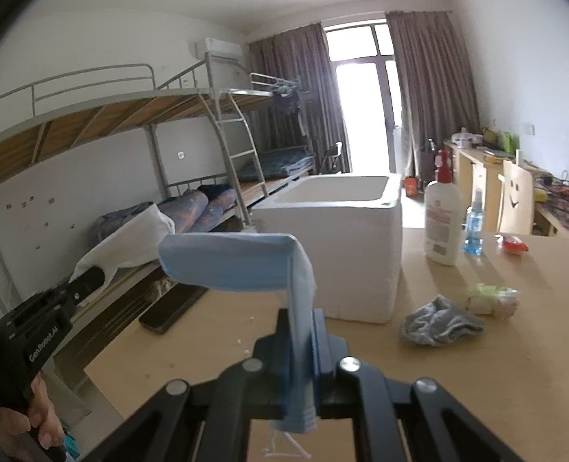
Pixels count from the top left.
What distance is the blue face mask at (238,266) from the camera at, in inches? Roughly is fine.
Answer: 4 in or so.
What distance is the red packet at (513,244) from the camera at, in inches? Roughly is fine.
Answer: 13 in or so.
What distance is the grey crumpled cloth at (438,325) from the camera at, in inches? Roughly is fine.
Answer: 9 in or so.
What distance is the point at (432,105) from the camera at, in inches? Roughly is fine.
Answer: 103 in or so.
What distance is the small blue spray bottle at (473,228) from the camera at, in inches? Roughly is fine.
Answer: 14 in or so.
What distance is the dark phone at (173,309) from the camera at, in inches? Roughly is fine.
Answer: 15 in or so.
